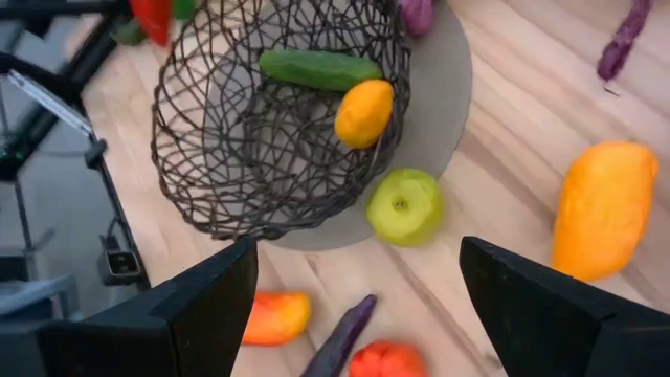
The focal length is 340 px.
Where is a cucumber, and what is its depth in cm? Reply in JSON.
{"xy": [318, 69], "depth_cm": 39.5}
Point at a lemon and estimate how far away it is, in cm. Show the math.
Position in the image: (364, 111)
Opposite edges: (347, 146), (381, 80)
Size in pixels = sqrt((381 - 347)**2 + (146 - 80)**2) = 74 px
True size ~ 7.4 cm
Distance from the camera = focal length * true size / size in pixels = 340 * 7.4 / 74 = 34.0 cm
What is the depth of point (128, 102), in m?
0.622
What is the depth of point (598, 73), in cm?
27.9
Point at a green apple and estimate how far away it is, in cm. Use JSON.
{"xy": [404, 205], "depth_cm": 30.3}
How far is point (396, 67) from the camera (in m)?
0.384
